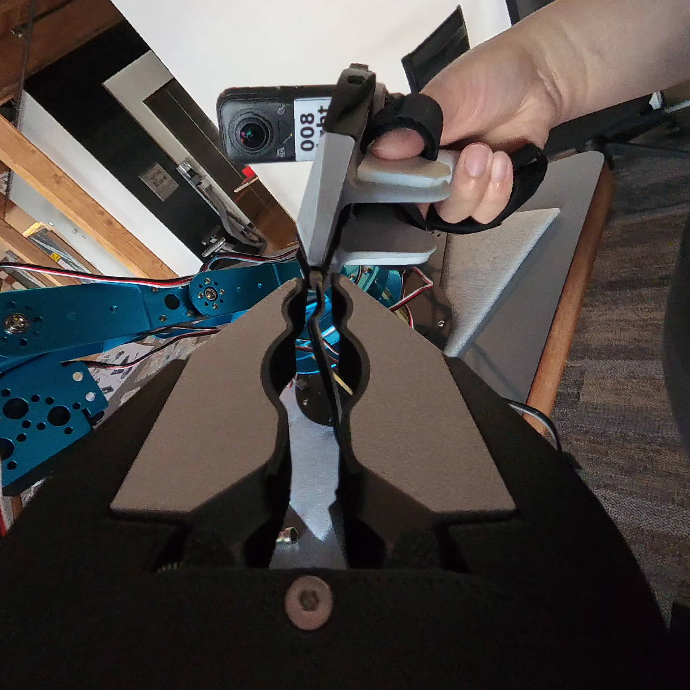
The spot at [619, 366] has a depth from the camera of 135.6 cm.
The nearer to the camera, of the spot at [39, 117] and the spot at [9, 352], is the spot at [9, 352].
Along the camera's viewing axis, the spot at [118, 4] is 278.4 cm out.
